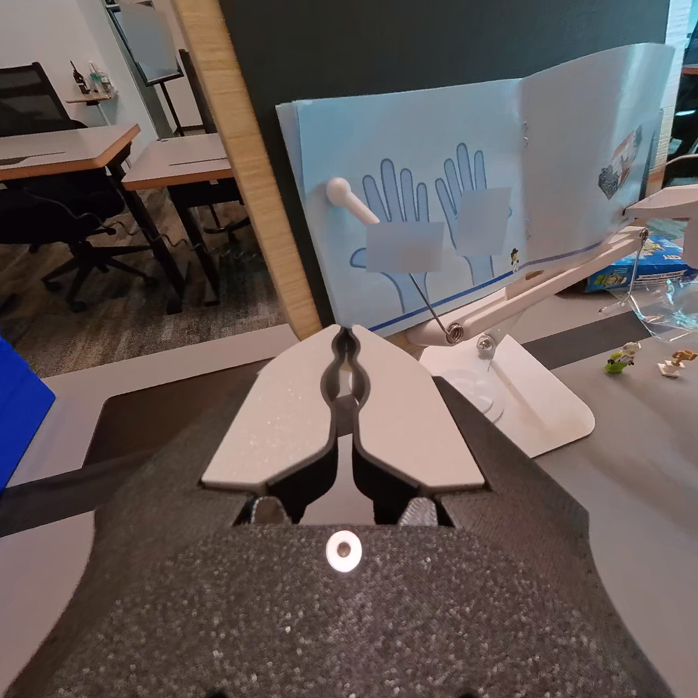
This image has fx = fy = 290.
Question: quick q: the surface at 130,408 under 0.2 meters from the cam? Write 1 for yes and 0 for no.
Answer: 0

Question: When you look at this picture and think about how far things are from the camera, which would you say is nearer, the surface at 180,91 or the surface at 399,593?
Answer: Closer: the surface at 399,593

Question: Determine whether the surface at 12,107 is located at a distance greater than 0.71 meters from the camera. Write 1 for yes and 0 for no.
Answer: 1

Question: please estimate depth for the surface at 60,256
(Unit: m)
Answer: 2.19 meters or so.

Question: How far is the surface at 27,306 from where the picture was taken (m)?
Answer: Its depth is about 1.74 meters.

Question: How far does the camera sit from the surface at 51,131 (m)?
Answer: Maybe 1.56 meters.

